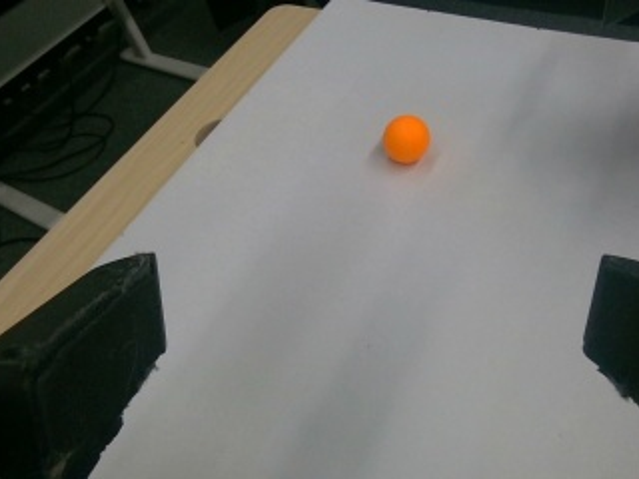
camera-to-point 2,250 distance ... 1.347 meters
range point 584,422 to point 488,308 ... 0.089 meters
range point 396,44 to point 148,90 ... 1.432 meters
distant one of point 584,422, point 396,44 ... point 396,44
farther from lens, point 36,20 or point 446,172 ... point 36,20
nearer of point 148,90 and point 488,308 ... point 488,308
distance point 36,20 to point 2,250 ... 0.759 meters
